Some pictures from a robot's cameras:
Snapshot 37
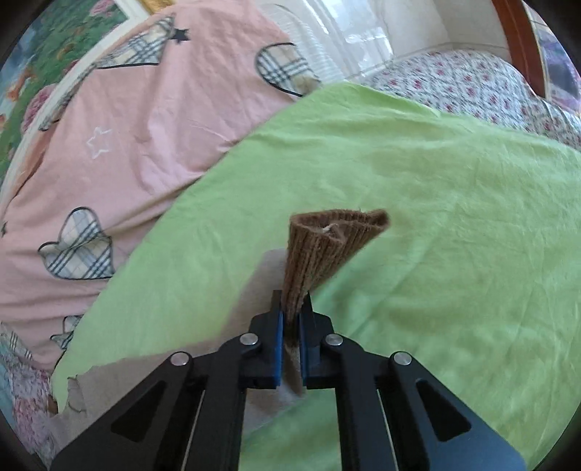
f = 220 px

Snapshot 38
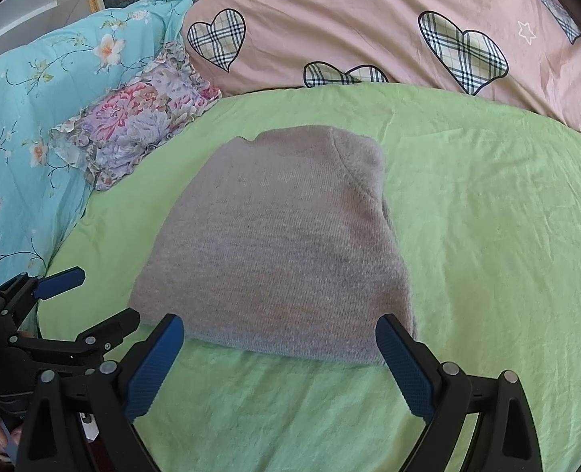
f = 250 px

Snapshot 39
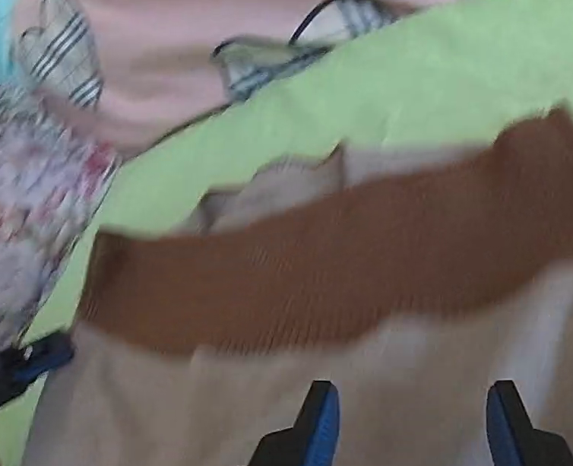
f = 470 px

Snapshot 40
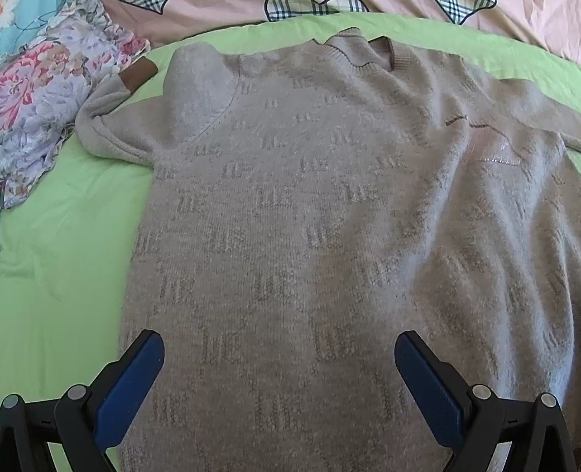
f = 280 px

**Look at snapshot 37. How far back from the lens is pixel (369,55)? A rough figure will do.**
49cm.

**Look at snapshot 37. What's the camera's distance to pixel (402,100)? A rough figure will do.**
25cm.

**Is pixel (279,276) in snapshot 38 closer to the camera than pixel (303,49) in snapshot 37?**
Yep.

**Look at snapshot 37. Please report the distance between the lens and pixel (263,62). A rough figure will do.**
35cm.

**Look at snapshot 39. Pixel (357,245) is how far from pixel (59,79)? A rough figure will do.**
57cm.

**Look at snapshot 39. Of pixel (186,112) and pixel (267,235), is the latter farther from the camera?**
Nope.

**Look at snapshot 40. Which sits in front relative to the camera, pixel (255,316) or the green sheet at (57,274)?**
Pixel (255,316).

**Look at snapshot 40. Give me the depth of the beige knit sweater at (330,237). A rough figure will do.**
18cm.

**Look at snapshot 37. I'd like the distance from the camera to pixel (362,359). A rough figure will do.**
6cm.

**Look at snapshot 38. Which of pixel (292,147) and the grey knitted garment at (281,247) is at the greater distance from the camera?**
Pixel (292,147).

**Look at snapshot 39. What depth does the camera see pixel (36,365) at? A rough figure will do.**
33cm.

